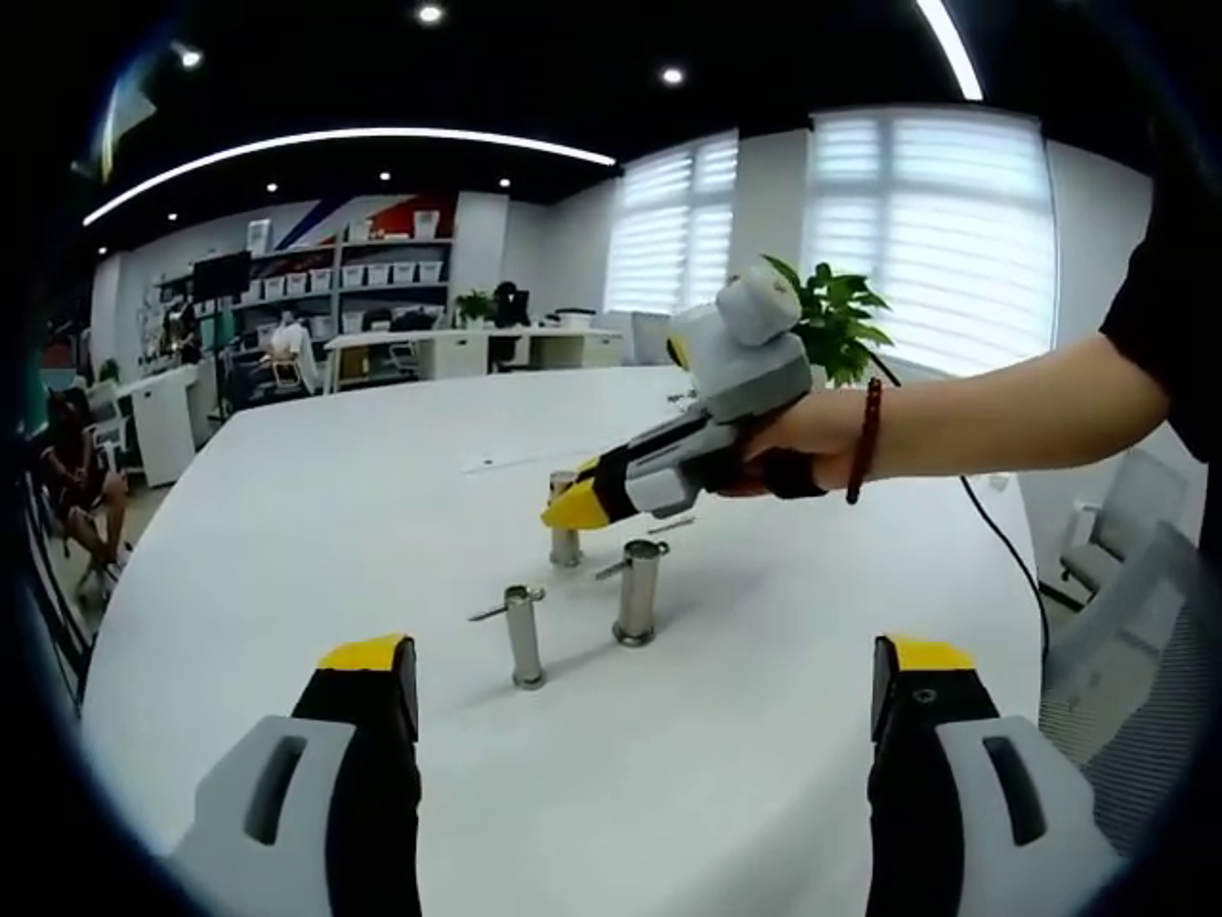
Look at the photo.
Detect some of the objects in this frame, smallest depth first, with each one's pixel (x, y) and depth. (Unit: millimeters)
metal cylinder: [527, 673], 186 mm
metal cylinder: [634, 627], 226 mm
metal cylinder: [566, 543], 291 mm
green potted plant: [835, 329], 726 mm
white desk: [443, 352], 2625 mm
green potted plant: [474, 306], 3142 mm
white storage bin: [321, 279], 3413 mm
white storage bin: [321, 327], 3624 mm
white storage bin: [377, 274], 3871 mm
white storage bin: [426, 222], 4057 mm
white storage bin: [401, 272], 4081 mm

